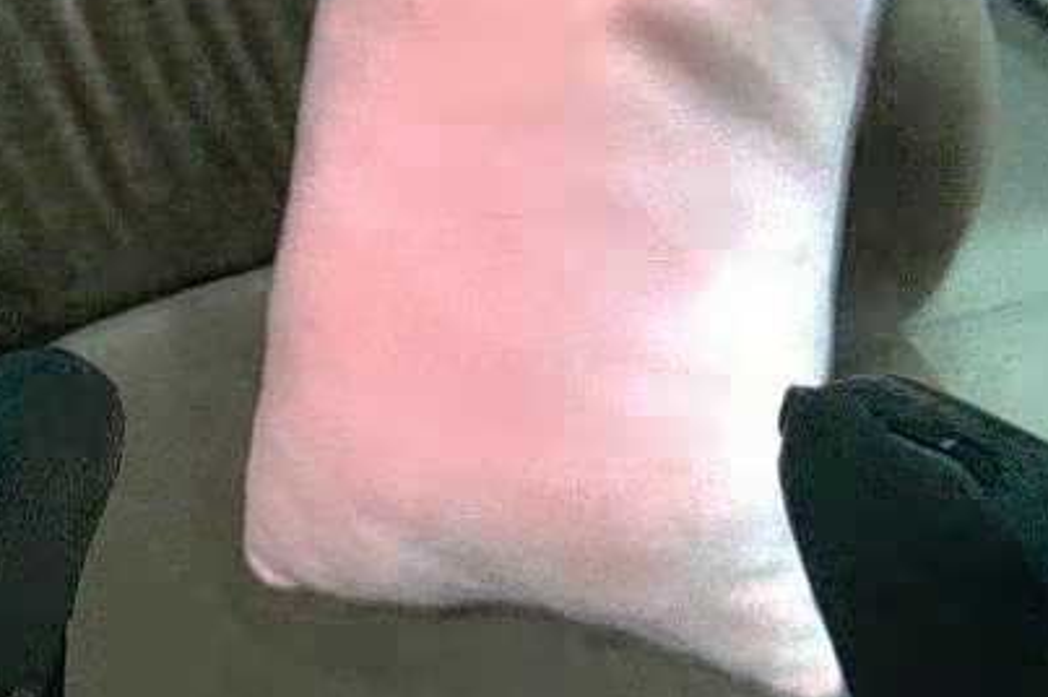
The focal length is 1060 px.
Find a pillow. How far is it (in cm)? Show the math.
Position in the image: (583, 79)
Opposite edges: (291, 185), (837, 238)
Size in the image = sqrt((837 - 291)^2 + (238 - 185)^2) = 549 px
True size: about 23.7 cm
Distance from the camera = focal length * true size / size in the image = 1060 * 23.7 / 549 = 45.8 cm
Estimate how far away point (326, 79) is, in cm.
48.8
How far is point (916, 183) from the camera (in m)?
0.508
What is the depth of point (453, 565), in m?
0.456
